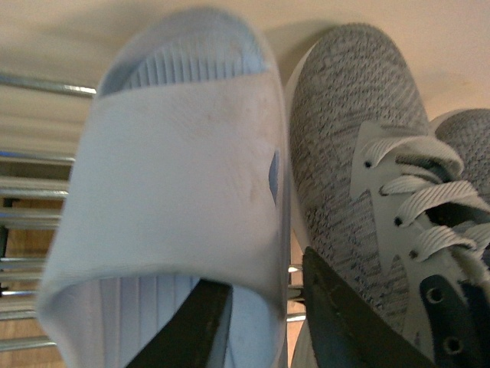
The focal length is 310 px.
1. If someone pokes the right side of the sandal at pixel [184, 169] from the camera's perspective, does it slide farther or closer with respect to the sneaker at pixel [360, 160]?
farther
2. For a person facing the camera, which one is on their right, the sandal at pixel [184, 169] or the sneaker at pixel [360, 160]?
the sandal
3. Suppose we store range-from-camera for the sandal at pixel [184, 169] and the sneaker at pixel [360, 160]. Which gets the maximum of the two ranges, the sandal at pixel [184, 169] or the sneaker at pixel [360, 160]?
the sneaker
